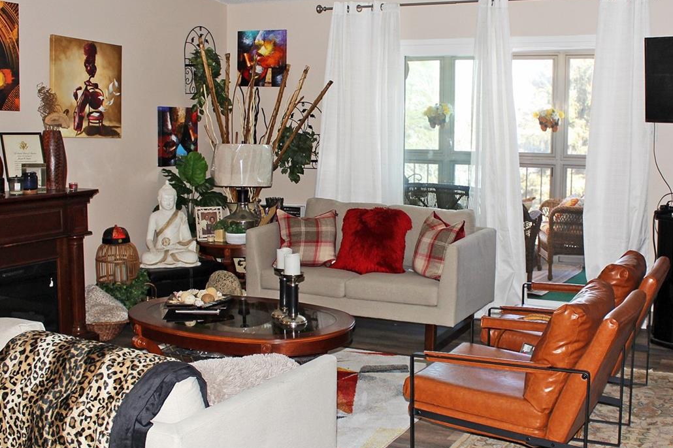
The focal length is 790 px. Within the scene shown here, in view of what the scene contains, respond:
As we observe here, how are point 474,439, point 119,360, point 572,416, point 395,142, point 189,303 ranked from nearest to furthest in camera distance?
point 119,360 → point 572,416 → point 474,439 → point 189,303 → point 395,142

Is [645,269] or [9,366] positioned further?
[645,269]

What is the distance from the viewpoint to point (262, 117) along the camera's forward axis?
25.1 ft

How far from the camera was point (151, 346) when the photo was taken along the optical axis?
472cm

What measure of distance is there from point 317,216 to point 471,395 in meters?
3.14

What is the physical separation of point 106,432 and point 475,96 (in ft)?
16.1

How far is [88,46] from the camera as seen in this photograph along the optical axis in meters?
6.03

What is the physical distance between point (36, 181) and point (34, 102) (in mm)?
662

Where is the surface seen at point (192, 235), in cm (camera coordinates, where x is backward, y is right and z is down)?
(-686, -123, 10)

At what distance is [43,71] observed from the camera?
567cm

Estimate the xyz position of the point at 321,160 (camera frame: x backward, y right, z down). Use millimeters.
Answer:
(-7231, -137, -577)

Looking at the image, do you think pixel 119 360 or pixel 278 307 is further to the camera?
pixel 278 307

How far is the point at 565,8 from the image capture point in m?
6.42

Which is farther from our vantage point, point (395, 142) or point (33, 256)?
point (395, 142)

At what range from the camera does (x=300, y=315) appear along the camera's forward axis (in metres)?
4.56

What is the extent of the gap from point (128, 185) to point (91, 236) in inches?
22.4

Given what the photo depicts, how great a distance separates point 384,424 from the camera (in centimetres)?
417

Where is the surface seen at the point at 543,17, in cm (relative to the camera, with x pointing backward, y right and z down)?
(-651, 173, -173)

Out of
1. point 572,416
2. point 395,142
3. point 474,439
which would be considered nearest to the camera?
point 572,416

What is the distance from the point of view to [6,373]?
2650 millimetres

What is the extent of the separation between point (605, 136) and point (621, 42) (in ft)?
2.43

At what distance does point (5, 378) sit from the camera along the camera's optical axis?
2.64 metres

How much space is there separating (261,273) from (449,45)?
2.66 metres
